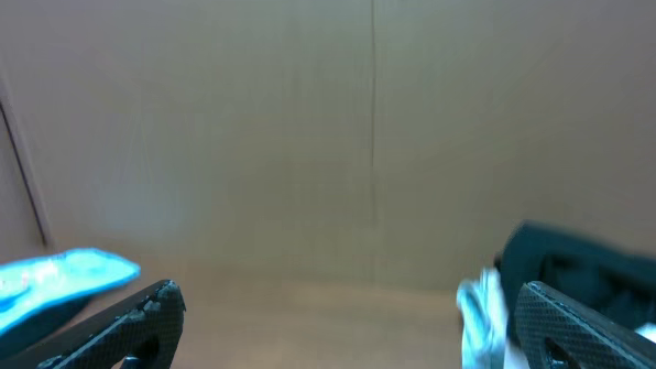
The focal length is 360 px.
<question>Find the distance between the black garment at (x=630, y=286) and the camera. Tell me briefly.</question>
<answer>Somewhere near 0.377m.</answer>
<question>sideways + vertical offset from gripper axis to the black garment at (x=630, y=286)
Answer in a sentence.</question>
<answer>It's 0.299m to the right and 0.200m down.</answer>
